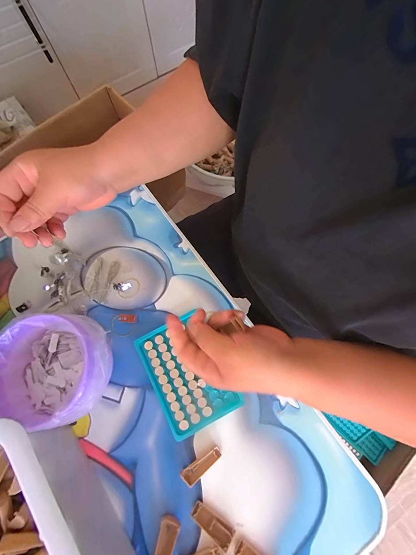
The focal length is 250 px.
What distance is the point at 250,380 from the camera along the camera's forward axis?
0.220 m

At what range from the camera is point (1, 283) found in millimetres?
369

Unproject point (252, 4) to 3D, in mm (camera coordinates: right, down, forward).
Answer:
(34, -208, 191)

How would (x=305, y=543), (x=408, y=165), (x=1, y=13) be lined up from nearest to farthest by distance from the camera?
1. (x=408, y=165)
2. (x=305, y=543)
3. (x=1, y=13)

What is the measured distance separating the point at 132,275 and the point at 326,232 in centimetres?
26.1

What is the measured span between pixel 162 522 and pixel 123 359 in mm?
181

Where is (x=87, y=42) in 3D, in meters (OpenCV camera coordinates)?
(-0.377, -0.733, 0.783)

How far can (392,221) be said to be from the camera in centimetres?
17.1

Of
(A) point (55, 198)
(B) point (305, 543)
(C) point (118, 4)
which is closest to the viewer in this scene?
(A) point (55, 198)

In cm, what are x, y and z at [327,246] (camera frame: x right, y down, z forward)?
(10.0, -2.6, 21.0)

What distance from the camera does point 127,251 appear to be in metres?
0.373

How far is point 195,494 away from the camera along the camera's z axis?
0.287m

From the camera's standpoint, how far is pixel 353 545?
27.0 cm

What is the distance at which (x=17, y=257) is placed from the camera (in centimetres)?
36.7

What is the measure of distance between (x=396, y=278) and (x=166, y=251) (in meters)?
0.277

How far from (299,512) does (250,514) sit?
55mm

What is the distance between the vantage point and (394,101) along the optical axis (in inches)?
6.11

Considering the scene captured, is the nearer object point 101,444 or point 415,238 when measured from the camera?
point 415,238

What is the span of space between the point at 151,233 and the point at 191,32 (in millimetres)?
992

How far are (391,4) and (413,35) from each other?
0.068ft

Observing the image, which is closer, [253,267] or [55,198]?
[55,198]

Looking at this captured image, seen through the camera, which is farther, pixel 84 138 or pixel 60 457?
pixel 84 138

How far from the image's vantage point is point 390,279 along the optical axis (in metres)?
0.183
